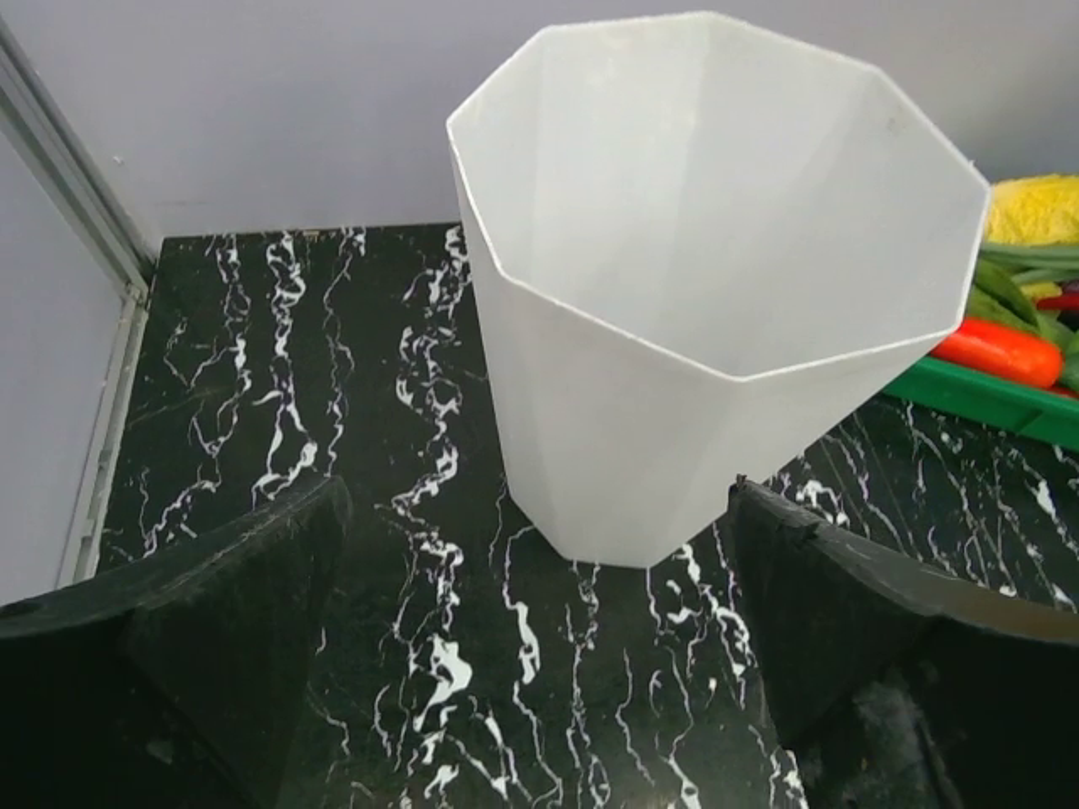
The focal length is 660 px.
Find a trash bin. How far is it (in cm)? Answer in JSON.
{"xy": [725, 231], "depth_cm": 40.9}
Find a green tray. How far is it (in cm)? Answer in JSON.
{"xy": [1036, 413], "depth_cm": 51.6}
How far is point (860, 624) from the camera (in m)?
0.09
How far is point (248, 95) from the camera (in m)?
0.51
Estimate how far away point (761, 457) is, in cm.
28.8
